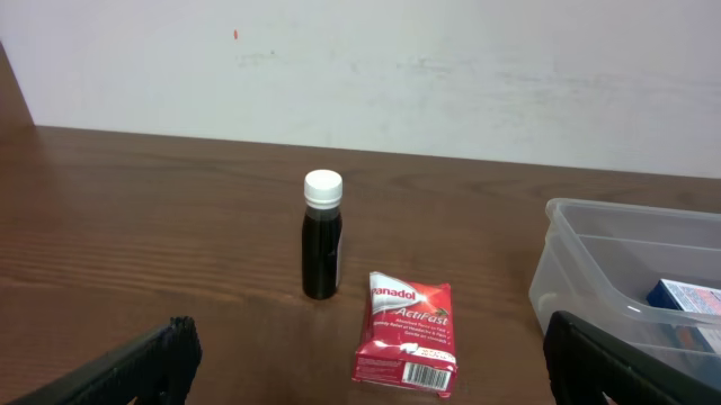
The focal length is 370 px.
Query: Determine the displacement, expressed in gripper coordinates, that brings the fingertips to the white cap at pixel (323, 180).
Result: left by 3 centimeters, down by 4 centimeters and forward by 19 centimeters
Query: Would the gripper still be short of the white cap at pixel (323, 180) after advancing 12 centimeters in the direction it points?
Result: yes
